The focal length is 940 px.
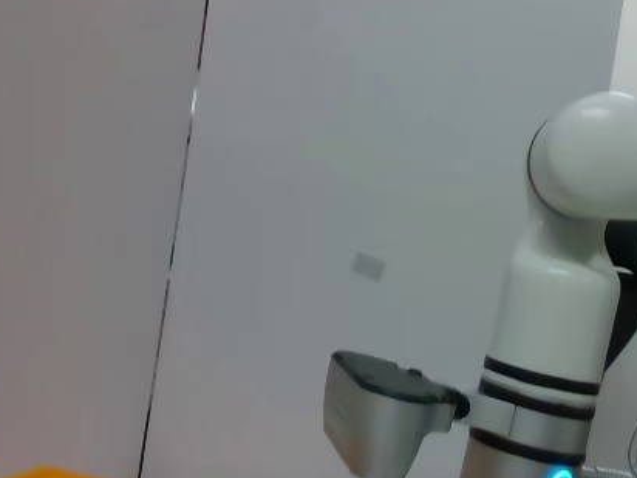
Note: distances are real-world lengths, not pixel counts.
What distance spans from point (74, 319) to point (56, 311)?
3.2cm

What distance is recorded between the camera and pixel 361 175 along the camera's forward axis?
3.031 ft

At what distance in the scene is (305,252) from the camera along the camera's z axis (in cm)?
93.4

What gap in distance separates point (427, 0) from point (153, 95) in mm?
278

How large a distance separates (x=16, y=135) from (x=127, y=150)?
17.0 centimetres

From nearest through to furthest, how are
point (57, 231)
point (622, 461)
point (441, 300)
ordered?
point (57, 231)
point (441, 300)
point (622, 461)

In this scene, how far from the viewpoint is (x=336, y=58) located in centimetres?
92.8

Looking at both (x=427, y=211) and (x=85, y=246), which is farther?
(x=427, y=211)

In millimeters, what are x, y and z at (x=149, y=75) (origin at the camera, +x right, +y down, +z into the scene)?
(-149, -145, 841)

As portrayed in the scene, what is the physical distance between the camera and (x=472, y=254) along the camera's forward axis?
904 mm

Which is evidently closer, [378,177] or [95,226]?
[95,226]

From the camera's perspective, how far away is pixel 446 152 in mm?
908

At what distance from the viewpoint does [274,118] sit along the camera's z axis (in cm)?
93.9

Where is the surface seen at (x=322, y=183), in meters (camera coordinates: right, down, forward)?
(0.004, -0.055, 0.931)

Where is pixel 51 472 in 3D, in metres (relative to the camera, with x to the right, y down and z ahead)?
(-0.168, 0.148, 0.611)

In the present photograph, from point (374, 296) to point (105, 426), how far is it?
277 mm

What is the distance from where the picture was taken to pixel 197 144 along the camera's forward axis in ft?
3.121

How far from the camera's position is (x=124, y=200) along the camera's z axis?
2.726 feet

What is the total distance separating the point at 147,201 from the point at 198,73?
154mm

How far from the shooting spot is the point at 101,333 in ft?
2.730

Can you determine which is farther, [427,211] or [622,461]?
[622,461]

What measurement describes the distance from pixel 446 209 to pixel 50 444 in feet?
1.354

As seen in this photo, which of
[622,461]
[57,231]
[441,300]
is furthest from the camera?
[622,461]
